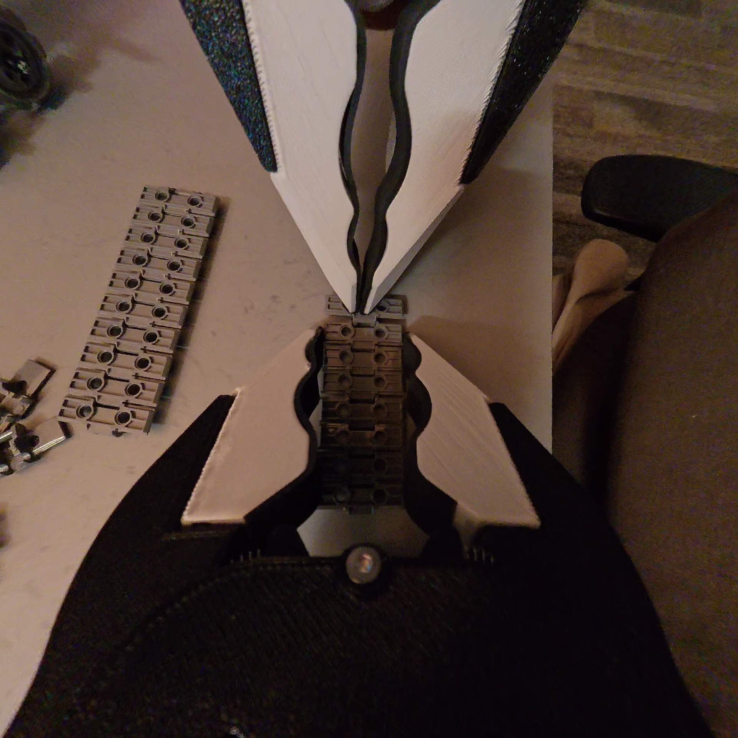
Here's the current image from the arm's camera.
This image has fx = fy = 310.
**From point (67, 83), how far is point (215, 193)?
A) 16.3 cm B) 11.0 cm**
B

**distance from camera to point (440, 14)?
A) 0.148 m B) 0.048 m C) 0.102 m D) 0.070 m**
D

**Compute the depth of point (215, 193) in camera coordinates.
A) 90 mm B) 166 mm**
B

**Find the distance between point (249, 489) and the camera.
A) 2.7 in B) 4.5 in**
A

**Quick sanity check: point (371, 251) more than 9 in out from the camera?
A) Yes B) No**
B

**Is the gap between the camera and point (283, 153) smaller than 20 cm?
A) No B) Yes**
B

